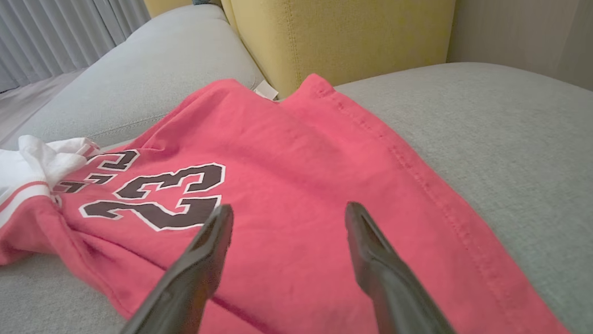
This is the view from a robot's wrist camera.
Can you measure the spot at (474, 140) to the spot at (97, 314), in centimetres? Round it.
27cm
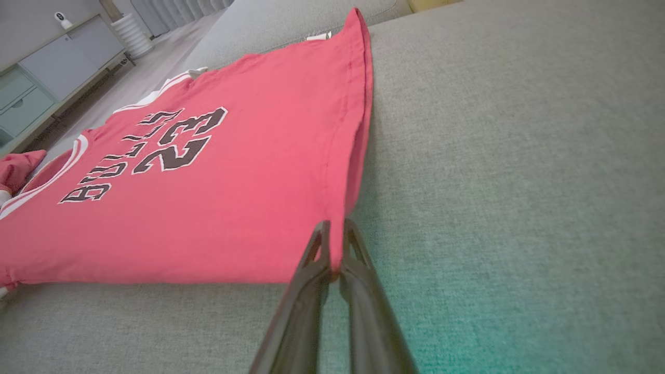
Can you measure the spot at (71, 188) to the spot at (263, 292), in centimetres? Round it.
25cm
